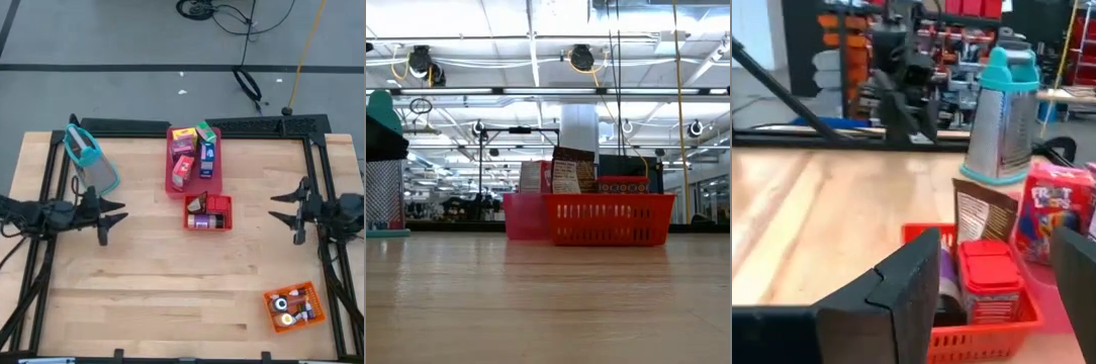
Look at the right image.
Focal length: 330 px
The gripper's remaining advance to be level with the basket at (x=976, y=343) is 4 in.
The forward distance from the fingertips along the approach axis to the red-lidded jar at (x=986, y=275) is 5 in.
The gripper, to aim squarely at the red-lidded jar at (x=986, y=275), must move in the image down.
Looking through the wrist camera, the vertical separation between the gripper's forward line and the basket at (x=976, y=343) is 6 in down.
